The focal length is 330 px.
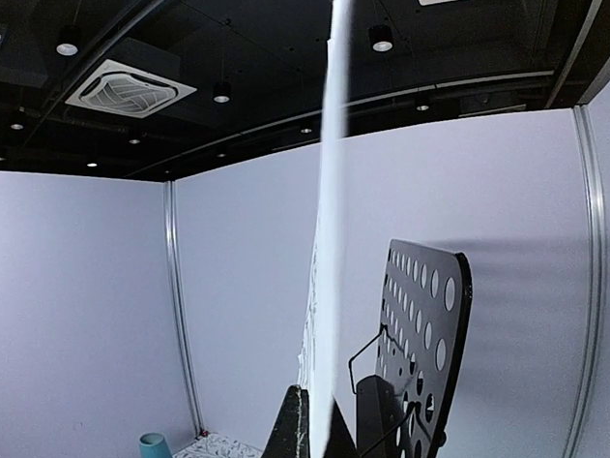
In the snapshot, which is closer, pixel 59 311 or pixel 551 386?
pixel 551 386

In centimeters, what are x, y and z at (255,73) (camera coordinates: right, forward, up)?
(-52.2, 320.2, 164.5)

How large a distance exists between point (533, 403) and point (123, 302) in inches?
45.02

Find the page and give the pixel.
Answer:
(330, 241)

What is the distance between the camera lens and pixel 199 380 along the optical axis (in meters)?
1.062

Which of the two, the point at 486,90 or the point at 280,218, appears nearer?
the point at 280,218

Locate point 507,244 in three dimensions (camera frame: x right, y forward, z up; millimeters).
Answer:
(410, 583, -31)

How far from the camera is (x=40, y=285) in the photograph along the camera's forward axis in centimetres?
67.6

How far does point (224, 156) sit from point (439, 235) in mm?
4290

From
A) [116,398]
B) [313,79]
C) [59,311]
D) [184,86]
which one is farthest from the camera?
[313,79]

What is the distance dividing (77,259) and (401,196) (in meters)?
0.879

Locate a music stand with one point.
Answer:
(426, 328)

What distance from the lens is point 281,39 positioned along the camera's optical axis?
2720 millimetres

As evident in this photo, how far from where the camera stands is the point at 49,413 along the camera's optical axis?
24.47 inches

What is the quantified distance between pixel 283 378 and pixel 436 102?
11.691ft

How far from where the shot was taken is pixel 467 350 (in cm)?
62.4

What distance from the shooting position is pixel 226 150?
4.435 meters

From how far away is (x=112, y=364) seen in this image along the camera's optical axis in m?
0.837

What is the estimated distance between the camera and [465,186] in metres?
0.624
